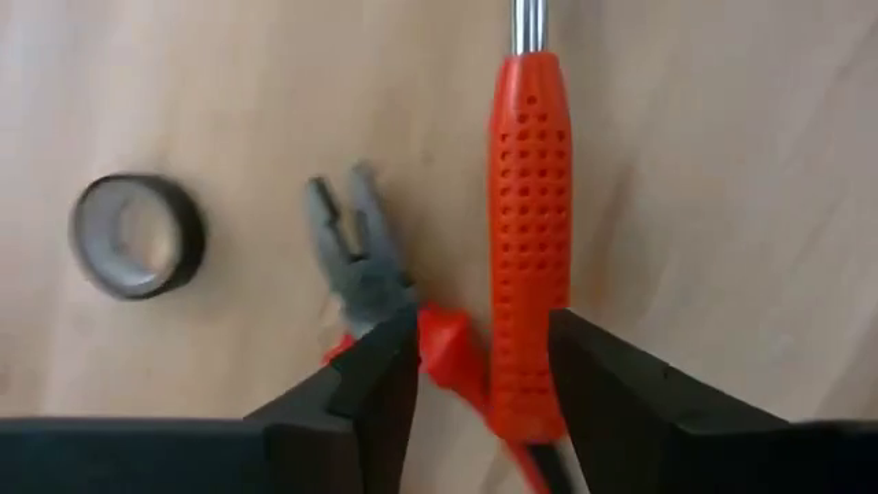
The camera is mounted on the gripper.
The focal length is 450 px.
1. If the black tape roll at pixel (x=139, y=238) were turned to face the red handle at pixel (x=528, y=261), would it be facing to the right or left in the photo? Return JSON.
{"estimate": "right"}
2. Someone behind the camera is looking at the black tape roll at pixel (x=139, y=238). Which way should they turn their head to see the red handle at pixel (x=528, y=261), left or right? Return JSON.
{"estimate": "right"}
